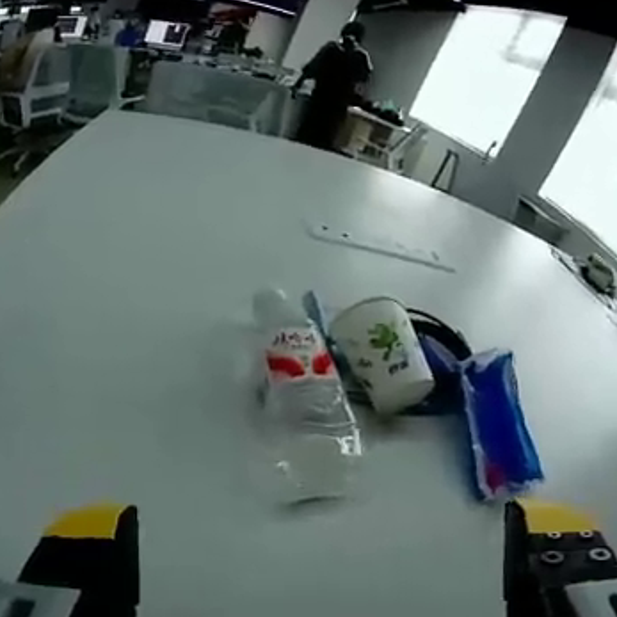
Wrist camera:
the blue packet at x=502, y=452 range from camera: 300 mm
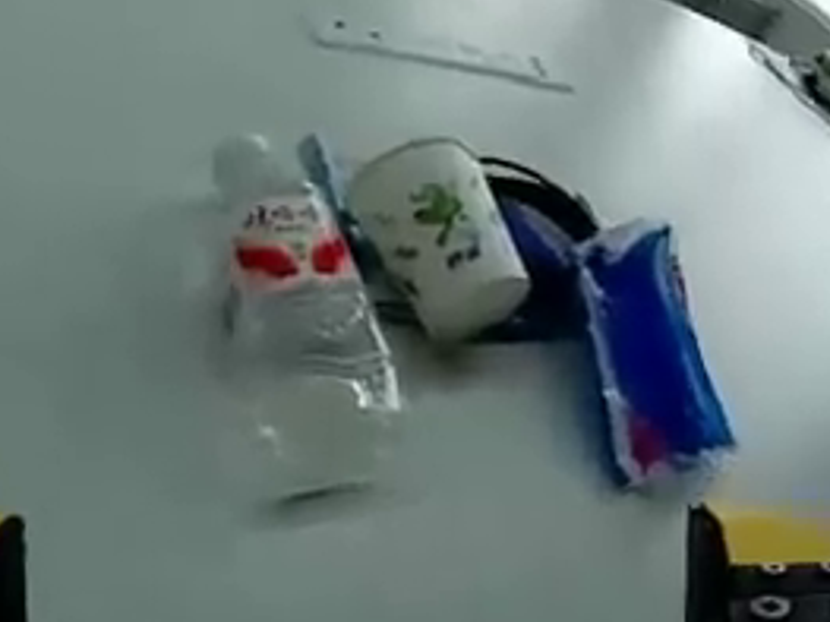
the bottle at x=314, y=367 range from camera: 285 mm
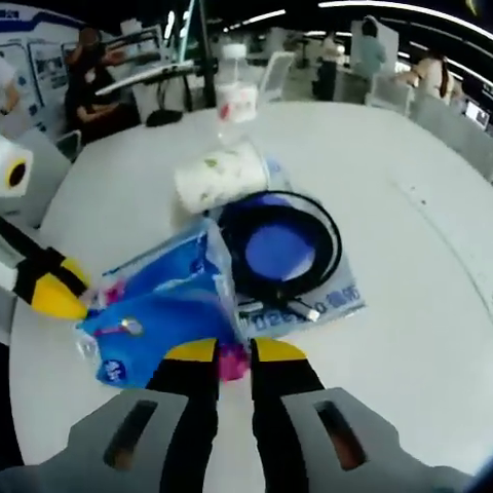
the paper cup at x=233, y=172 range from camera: 187 mm
